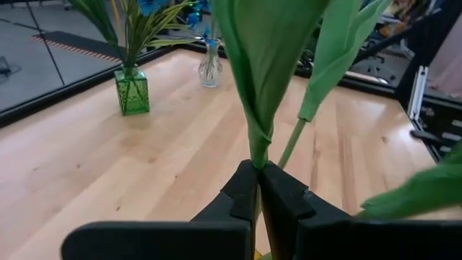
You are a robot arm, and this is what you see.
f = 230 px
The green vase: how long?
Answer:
3.4in.
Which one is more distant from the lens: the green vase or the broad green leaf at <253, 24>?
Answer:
The green vase is further away.
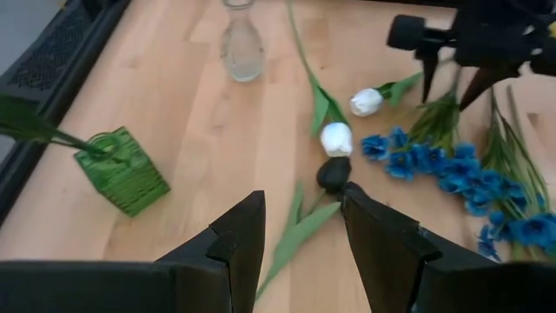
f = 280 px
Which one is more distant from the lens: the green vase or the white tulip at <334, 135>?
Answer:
The white tulip is further away.
